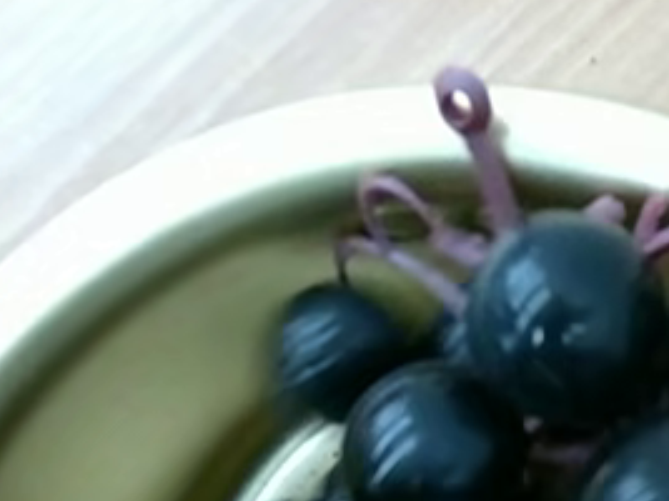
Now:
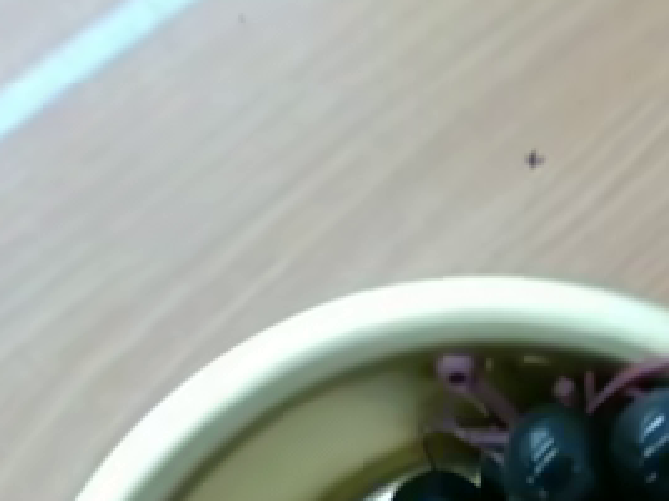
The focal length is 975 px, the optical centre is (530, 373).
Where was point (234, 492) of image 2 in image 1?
[104, 405]
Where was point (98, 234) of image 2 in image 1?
out of view
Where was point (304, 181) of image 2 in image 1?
[232, 4]
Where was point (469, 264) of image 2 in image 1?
hidden
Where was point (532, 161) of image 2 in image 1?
out of view
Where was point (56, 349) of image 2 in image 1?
out of view
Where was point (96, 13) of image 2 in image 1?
out of view
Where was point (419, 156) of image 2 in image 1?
out of view
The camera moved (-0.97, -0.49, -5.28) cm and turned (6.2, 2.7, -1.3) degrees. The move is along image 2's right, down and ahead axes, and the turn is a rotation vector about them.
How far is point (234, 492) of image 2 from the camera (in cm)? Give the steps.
Match in image 1: (104, 405)
Lens distortion: small
Corrected for the turn = (104, 405) rotated by (-6.2, -2.7, 1.3) degrees = (42, 503)
Shift in x = 42 - 234 = -192 px
Pixels from centre = 42 - 530 = -488 px
Depth = (focal length * move right - pixels from centre * move ahead) / shift = (975 * (-0.97) - (-488) * (-5.28)) / (-192) = (-945.75 - 2576.64) / (-192) = -3522.39 / (-192) = 18.3 cm
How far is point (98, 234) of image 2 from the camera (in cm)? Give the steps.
Match in image 1: out of view, so can't triangulate
Estimated depth ~ 25.7 cm
